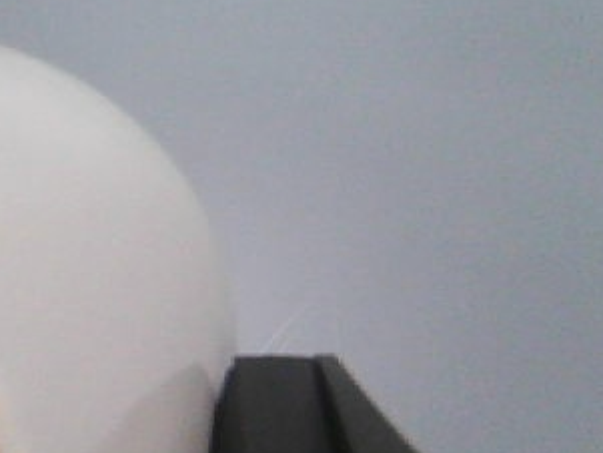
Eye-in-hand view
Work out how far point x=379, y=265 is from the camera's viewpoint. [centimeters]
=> 129cm
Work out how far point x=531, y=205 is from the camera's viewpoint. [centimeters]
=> 134cm
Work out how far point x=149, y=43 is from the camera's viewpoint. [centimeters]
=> 154cm
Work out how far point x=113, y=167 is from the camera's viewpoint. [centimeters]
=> 11cm
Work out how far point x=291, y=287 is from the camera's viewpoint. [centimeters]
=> 128cm
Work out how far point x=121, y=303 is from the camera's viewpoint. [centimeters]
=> 10cm
